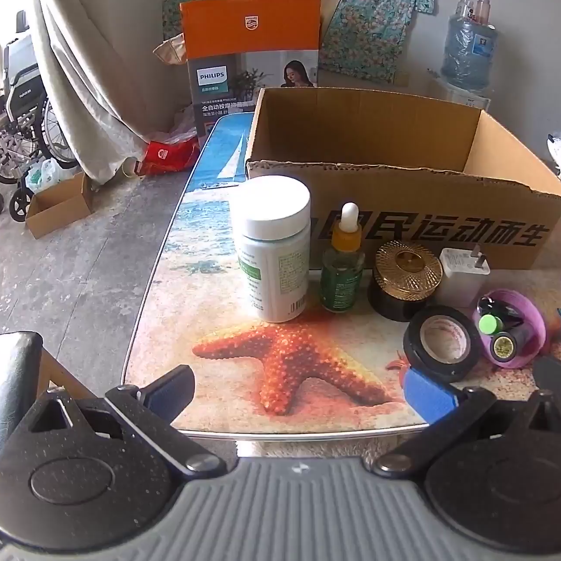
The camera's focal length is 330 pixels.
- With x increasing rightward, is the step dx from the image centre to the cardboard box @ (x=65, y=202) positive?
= no
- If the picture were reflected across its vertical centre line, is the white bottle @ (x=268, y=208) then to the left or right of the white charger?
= right
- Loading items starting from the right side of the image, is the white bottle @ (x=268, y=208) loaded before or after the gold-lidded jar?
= after
